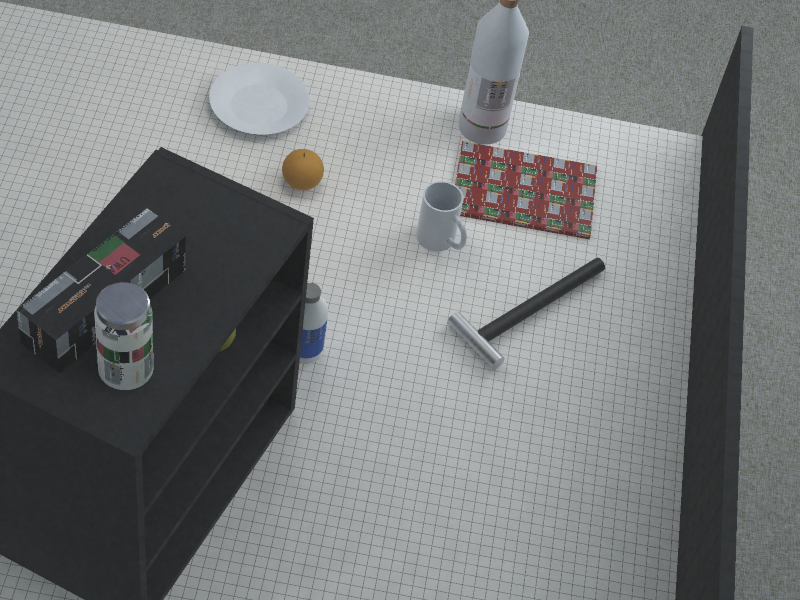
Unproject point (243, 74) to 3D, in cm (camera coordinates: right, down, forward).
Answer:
(-28.0, -40.3, 288.4)

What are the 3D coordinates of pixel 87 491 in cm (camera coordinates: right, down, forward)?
(-38.7, 23.7, 199.6)

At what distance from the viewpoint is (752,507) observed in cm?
325.1

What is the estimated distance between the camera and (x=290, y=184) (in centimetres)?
272.2

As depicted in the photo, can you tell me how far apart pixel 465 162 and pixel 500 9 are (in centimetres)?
29.1

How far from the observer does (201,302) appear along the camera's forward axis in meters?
2.018

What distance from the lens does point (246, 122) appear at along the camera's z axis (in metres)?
2.826

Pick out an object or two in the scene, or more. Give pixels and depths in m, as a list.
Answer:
- box (77, 290): 1.923 m
- plate (259, 98): 2.865 m

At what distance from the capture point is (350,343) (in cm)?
256.3

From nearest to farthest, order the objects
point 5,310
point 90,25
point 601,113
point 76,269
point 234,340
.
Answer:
point 76,269 → point 234,340 → point 5,310 → point 90,25 → point 601,113

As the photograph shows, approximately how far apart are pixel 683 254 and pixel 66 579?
1.177 metres

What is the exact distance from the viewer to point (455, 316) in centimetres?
258.5

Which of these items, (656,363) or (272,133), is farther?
(272,133)

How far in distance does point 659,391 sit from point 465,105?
0.623 meters

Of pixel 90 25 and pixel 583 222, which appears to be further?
pixel 90 25

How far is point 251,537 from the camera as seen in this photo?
2.332 meters

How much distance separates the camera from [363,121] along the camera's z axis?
112.74 inches

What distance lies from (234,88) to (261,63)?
71 mm
